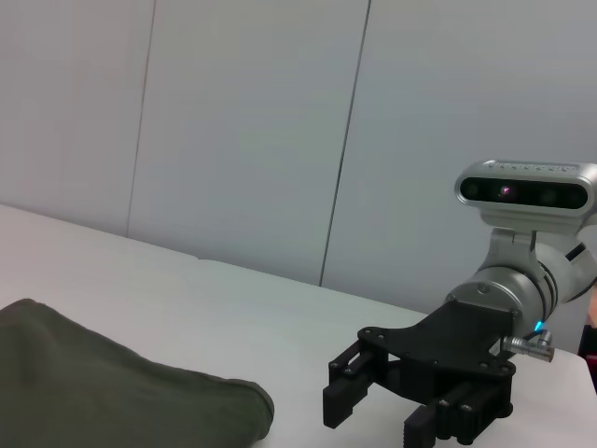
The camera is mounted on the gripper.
How far into the scene is pixel 213,256, counting from the camera?
1: 981 mm
2: 1891 mm
3: 264 mm
4: 508 mm
1: 981 mm

Distance, pixel 310,243 to pixel 213,256?
1: 296 mm
2: 64 mm
3: 178 mm
4: 107 mm
3: 178 mm

Find the distance between pixel 583,409 and the camera.
1: 989 mm
2: 542 mm
2: 542 mm

